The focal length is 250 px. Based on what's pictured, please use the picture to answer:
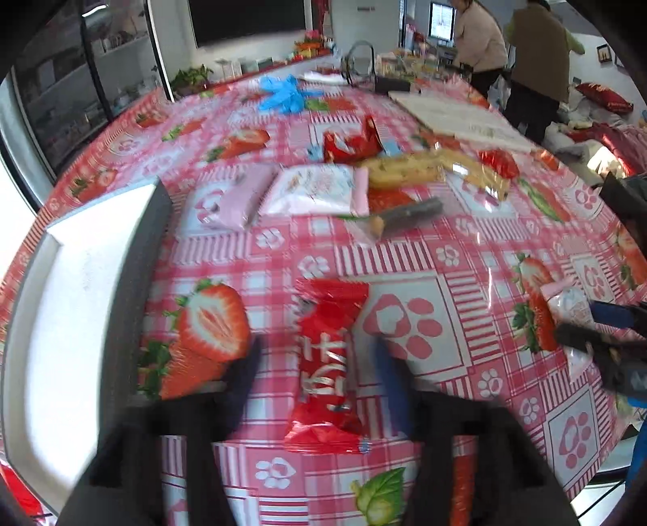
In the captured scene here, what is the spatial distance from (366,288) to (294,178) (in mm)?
110

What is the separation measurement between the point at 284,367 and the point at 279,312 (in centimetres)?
3.3

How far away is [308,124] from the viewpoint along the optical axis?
287mm

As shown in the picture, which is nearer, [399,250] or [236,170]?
[399,250]

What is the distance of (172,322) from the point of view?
14.3 centimetres

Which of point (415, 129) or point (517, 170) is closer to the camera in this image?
point (517, 170)

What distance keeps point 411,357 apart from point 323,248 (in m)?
0.092

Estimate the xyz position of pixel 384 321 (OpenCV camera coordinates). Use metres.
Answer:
(0.038, 0.026, 0.140)

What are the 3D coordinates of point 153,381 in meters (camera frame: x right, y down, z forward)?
(-0.103, 0.065, 0.120)

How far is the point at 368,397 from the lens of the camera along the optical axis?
11.7 centimetres

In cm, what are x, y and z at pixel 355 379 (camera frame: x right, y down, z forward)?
(2.0, 5.4, 12.3)

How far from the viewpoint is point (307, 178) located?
182 millimetres

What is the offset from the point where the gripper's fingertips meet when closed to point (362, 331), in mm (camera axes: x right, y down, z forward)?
(25, -4, 7)

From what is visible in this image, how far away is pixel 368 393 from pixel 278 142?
27.1 cm

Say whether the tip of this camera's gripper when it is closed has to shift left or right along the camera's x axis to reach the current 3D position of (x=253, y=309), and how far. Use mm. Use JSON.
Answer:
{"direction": "left", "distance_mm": 39}

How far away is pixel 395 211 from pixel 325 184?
0.182 feet

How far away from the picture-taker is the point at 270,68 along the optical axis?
1.783 m

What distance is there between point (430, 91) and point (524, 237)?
0.471 meters

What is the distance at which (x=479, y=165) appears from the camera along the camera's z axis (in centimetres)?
20.4

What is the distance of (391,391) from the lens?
8.5 cm

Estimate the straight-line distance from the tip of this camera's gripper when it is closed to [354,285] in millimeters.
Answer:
36

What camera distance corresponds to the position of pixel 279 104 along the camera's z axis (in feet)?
1.077

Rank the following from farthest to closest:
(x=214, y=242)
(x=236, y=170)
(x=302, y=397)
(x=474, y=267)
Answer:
(x=236, y=170) > (x=214, y=242) > (x=474, y=267) > (x=302, y=397)

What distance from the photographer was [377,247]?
169mm

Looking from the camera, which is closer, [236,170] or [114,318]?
[114,318]

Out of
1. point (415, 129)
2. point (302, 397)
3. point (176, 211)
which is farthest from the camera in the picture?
point (415, 129)

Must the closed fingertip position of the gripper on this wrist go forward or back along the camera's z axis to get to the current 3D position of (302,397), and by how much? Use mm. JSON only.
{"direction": "back", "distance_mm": 28}
